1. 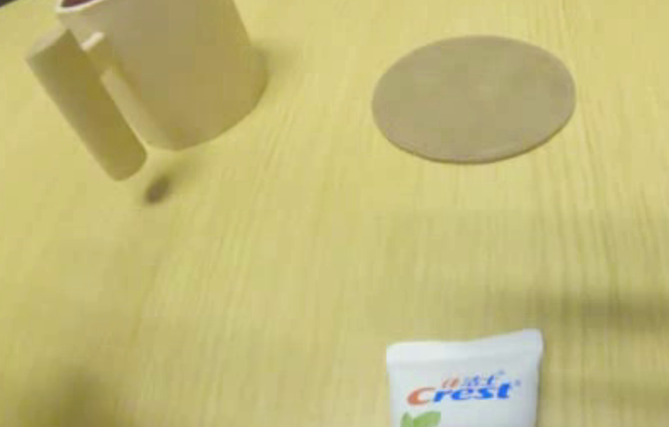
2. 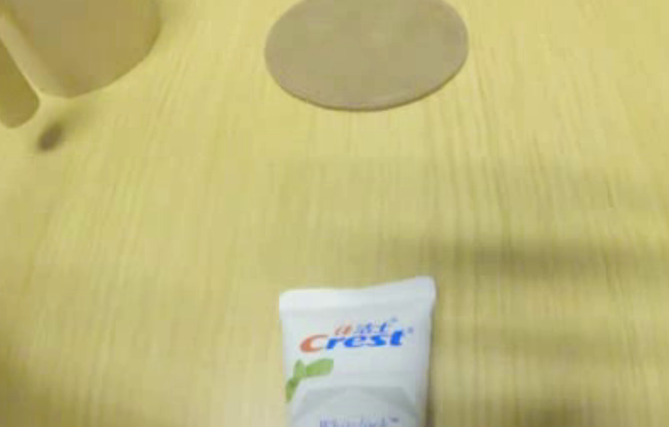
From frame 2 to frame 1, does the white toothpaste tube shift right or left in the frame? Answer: Right.
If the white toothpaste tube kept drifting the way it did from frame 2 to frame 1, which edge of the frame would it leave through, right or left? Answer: Right.
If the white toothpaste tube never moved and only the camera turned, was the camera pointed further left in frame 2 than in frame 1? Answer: No.
